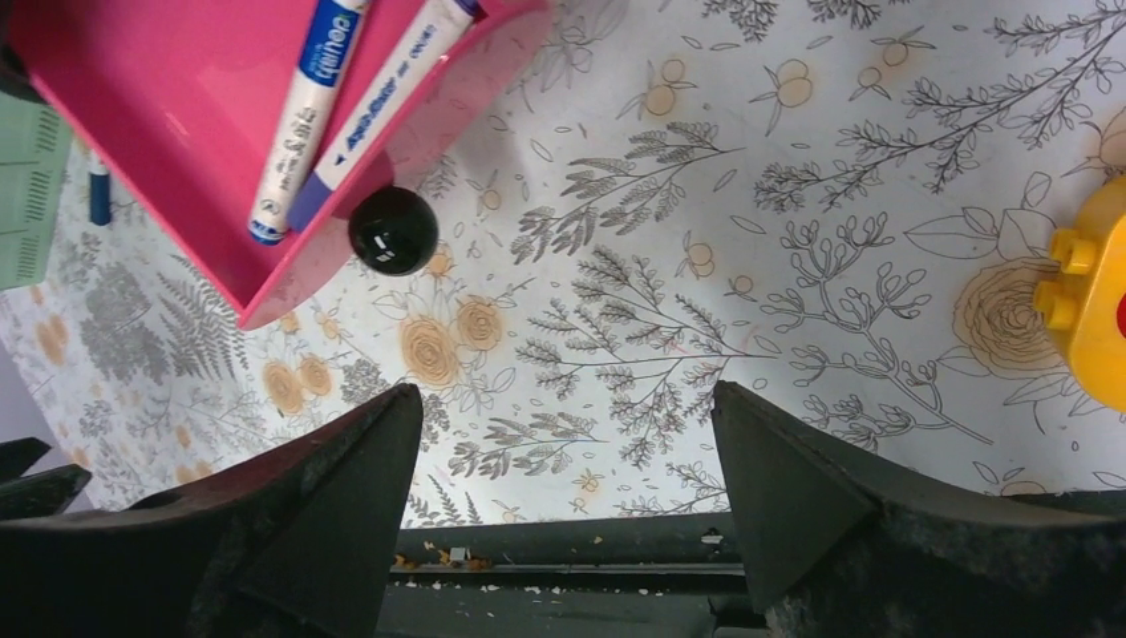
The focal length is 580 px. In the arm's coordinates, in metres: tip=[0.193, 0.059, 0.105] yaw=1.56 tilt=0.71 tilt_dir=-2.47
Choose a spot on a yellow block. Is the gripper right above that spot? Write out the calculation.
Yellow block: pixel (1093, 299)
Spot straight below the gripper: (686, 294)
Gap right in the image ≈ 0.117 m
Gap up in the image ≈ 0.023 m
Image right, in the arm's axes = (cos(yaw), sin(yaw)) = (cos(1.56), sin(1.56)) = (0.011, 1.000)
Image up, in the arm's axes = (-sin(yaw), cos(yaw)) = (-1.000, 0.011)
Move = gap right × image right + gap up × image up = 0.117 × (0.011, 1.000) + 0.023 × (-1.000, 0.011) = (-0.022, 0.117) m
New position = tip + move = (0.193, 0.059) + (-0.022, 0.117) = (0.171, 0.176) m
Distance to move = √((-0.022)² + 0.117²) = 0.119 m
Lined up (within 0.02 m)? 0.119 ≥ 0.02, so no
